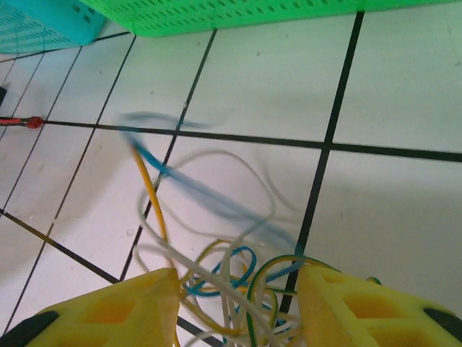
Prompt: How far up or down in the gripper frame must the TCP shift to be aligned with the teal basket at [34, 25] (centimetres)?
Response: Up: 8.1 centimetres

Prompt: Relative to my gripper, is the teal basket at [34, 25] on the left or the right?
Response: Left

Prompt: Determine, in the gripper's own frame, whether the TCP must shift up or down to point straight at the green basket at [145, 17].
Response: Up

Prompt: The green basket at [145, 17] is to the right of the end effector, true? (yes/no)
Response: No

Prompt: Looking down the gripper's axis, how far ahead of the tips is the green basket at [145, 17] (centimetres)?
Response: 17.2 centimetres

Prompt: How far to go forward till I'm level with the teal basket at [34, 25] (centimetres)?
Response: 24.9 centimetres

